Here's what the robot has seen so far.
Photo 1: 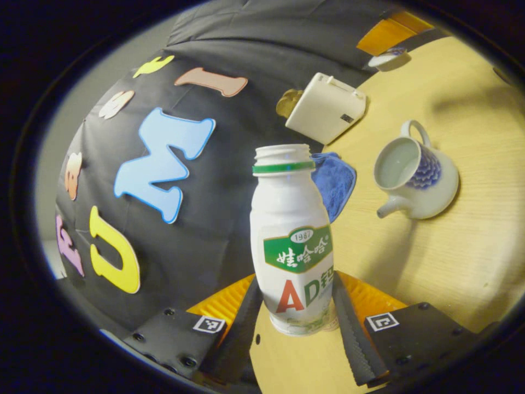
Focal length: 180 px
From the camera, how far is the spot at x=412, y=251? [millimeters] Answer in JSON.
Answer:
{"estimate_mm": 141}
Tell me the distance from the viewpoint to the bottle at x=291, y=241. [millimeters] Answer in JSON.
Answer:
{"estimate_mm": 84}
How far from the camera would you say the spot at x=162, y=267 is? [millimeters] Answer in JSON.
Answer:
{"estimate_mm": 456}
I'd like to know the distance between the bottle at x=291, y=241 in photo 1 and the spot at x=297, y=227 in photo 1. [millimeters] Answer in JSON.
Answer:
{"estimate_mm": 9}
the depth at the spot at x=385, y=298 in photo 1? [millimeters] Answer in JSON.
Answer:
{"estimate_mm": 67}
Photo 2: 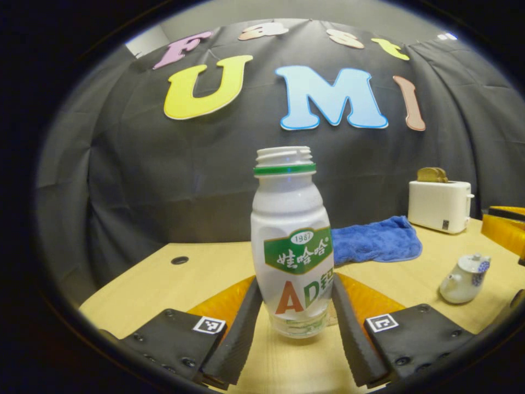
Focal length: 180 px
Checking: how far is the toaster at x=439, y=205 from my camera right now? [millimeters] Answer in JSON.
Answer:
{"estimate_mm": 301}
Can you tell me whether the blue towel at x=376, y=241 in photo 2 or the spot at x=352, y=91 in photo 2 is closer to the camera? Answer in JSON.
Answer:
{"estimate": "blue towel at x=376, y=241 in photo 2"}
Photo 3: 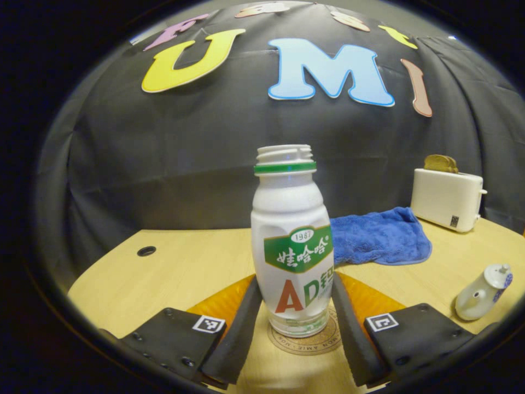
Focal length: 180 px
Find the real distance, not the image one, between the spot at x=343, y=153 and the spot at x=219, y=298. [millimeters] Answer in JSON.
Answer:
{"estimate_mm": 408}
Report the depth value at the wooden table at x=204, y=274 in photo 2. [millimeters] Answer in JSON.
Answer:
{"estimate_mm": 356}
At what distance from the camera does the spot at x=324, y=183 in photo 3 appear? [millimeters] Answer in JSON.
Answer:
{"estimate_mm": 400}
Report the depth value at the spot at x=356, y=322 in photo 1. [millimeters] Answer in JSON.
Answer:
{"estimate_mm": 54}
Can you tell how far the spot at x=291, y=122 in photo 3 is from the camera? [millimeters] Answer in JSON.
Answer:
{"estimate_mm": 369}
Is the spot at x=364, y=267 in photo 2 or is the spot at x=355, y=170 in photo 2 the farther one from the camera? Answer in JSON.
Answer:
{"estimate": "spot at x=355, y=170 in photo 2"}
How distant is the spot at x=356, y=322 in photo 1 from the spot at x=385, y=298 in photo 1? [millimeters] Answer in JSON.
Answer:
{"estimate_mm": 31}
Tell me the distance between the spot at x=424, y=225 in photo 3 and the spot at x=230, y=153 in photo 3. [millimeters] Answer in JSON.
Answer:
{"estimate_mm": 556}
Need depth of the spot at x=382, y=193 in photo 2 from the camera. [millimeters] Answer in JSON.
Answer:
{"estimate_mm": 460}
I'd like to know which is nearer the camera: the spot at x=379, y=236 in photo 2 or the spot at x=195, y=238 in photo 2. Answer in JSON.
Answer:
{"estimate": "spot at x=379, y=236 in photo 2"}
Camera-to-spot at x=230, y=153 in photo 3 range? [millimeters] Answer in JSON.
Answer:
{"estimate_mm": 399}
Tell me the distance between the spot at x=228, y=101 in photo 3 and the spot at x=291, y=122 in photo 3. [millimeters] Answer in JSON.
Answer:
{"estimate_mm": 171}
